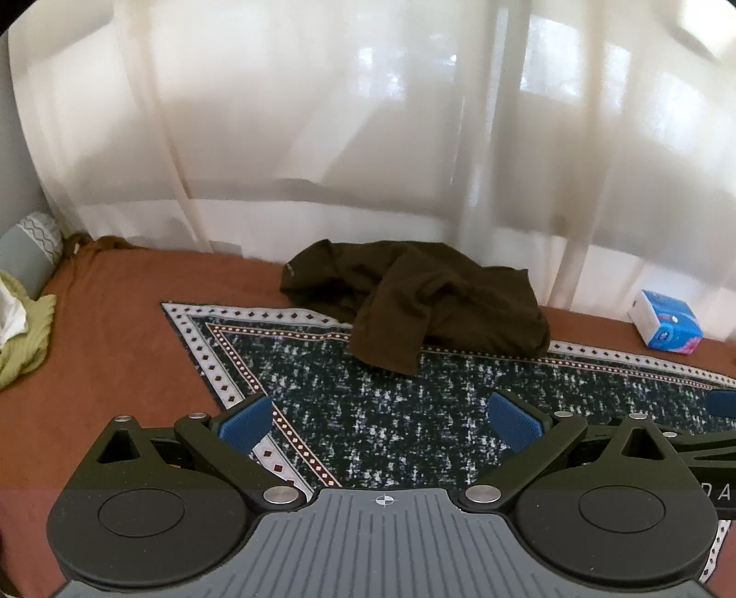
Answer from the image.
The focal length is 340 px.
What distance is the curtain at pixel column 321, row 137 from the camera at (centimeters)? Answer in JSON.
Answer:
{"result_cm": 40.3}
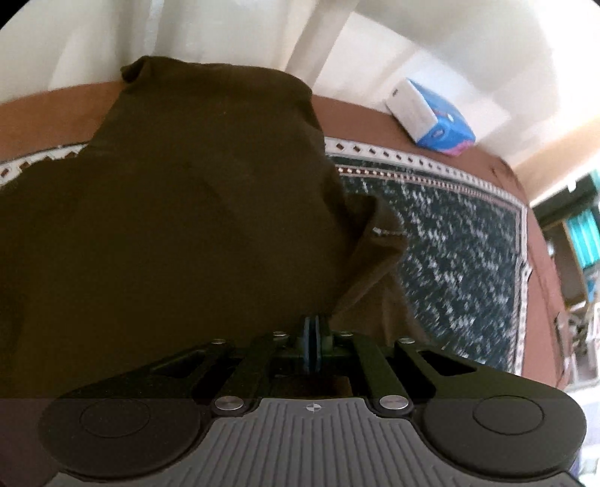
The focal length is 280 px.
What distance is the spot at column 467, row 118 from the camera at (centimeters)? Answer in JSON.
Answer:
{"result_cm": 44.0}
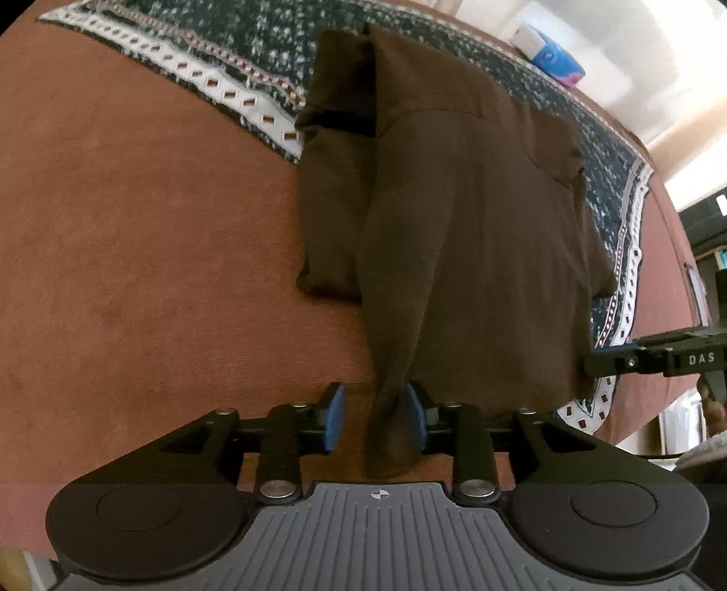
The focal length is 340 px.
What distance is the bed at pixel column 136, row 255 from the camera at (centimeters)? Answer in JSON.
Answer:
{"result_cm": 13.7}
